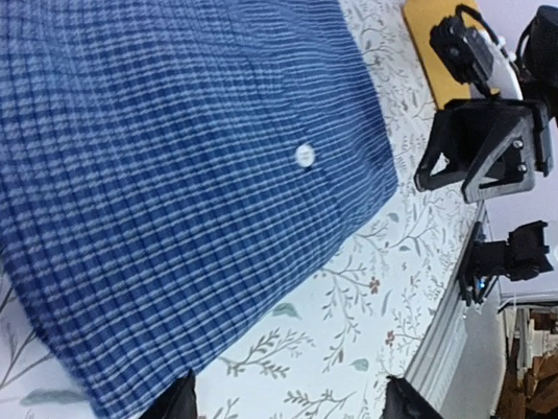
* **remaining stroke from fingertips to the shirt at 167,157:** 0.08 m.
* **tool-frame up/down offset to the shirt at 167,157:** 0.05 m up.
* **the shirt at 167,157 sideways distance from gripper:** 0.05 m to the left.
